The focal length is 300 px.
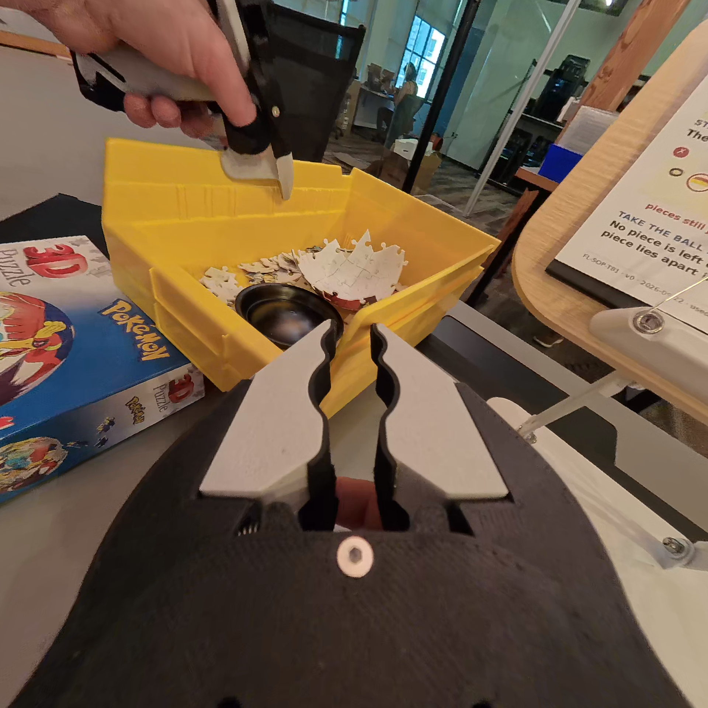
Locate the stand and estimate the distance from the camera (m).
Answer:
(283, 314), 0.264 m

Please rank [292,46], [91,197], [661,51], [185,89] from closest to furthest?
[185,89] → [91,197] → [292,46] → [661,51]

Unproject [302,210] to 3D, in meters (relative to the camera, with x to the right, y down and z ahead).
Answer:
(-0.059, -0.167, 0.344)

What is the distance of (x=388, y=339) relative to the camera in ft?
0.385

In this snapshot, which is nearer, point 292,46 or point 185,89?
point 185,89

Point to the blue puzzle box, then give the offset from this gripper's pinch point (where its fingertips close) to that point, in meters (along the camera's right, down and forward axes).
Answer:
(76, 344), offset (-0.183, 0.009, 0.043)

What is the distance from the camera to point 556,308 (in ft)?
0.552

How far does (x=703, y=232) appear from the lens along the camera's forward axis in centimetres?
15.3

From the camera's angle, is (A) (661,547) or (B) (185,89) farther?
(A) (661,547)

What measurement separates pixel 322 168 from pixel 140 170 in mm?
187

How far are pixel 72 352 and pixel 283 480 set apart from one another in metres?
0.209

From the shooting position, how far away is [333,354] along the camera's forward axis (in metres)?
0.130

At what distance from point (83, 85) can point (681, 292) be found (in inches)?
14.48

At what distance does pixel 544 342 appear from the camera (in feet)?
6.205

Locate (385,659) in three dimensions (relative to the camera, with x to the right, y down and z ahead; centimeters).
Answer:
(0.4, 4.1, 4.0)

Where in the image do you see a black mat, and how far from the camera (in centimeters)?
[517,383], 37.9 centimeters

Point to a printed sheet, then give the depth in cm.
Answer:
[651,229], 16.0 cm

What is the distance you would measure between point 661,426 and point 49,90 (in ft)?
9.311

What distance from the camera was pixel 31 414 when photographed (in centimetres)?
15.9

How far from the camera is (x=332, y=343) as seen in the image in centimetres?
12.8

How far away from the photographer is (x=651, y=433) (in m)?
0.381
